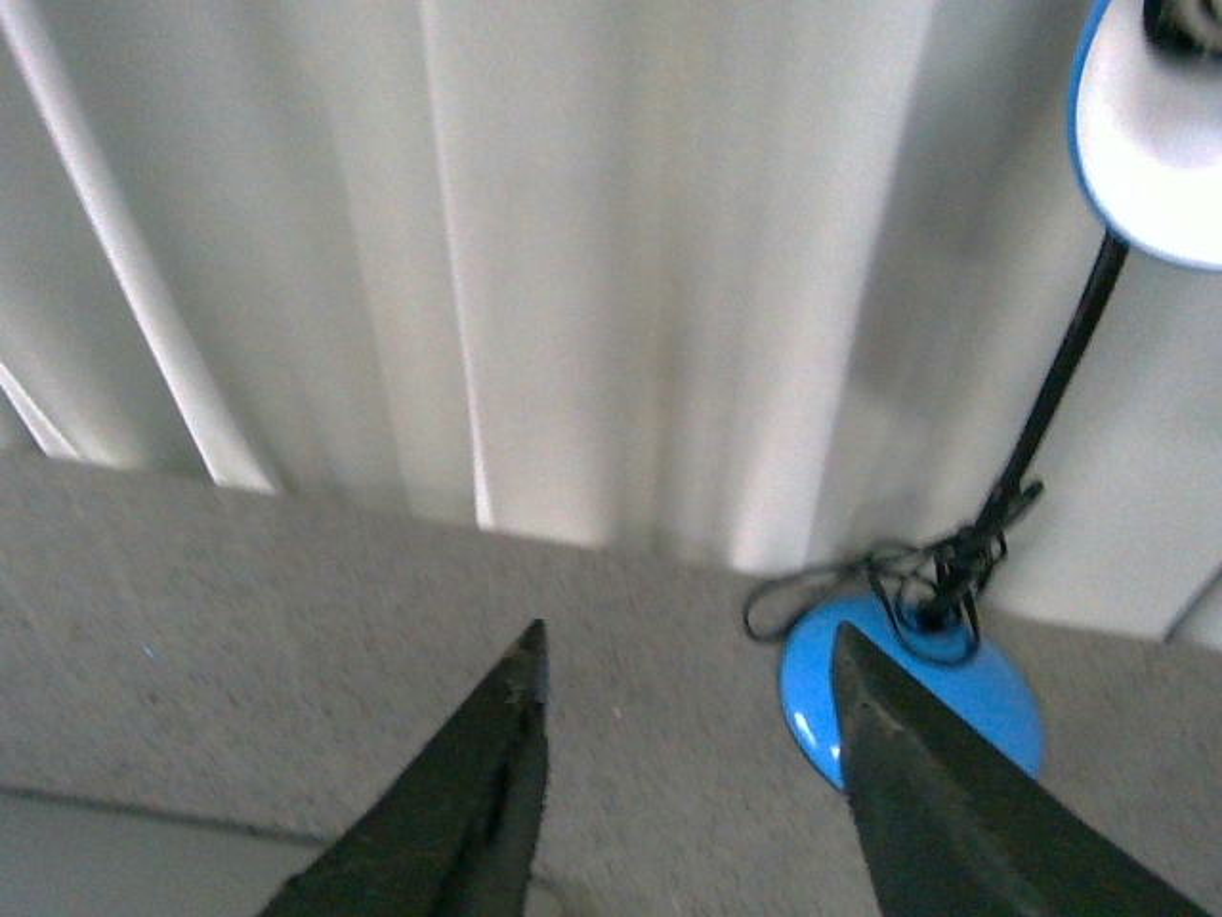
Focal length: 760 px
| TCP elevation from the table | 286mm. |
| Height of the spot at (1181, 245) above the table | 288mm. |
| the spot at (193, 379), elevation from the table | 101mm. |
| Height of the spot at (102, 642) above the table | 0mm. |
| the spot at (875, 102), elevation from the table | 292mm. |
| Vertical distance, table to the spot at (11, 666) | 0mm. |
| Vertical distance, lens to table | 368mm. |
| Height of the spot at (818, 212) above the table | 244mm. |
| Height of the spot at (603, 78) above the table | 286mm. |
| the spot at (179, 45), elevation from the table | 284mm. |
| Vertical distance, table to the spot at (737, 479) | 65mm. |
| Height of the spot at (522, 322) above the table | 166mm. |
